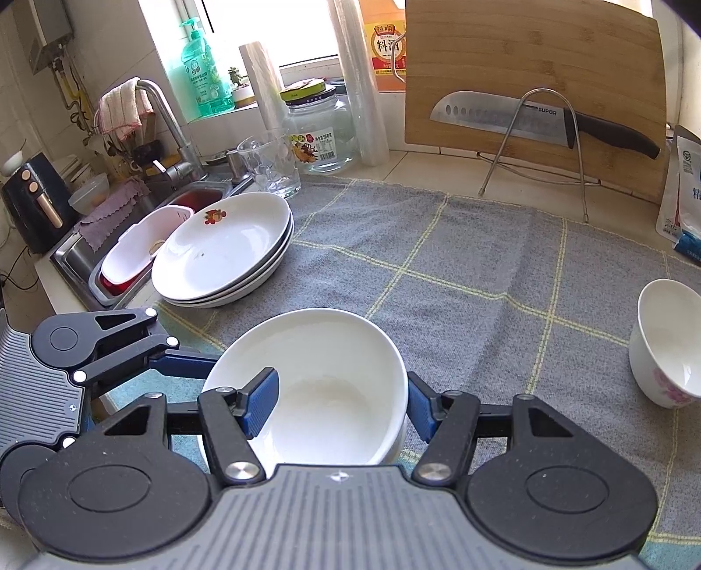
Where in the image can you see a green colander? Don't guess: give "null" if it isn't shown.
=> null
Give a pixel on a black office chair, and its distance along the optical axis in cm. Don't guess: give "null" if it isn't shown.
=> null
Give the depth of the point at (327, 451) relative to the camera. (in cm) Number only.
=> 14.0
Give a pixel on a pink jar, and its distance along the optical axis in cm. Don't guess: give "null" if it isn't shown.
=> null
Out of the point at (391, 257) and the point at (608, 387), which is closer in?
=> point at (608, 387)
